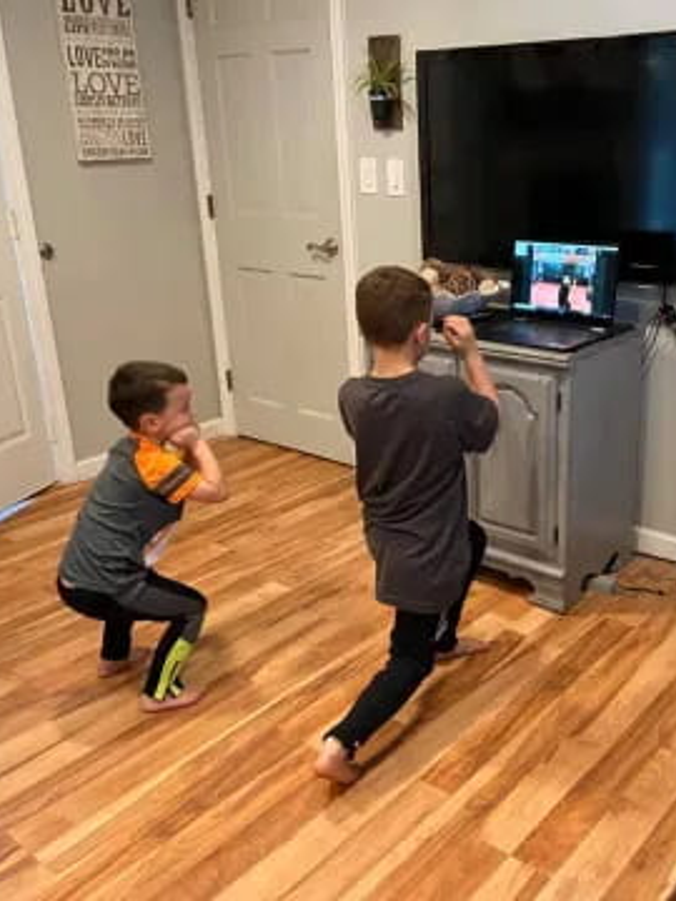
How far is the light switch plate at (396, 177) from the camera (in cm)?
341.8
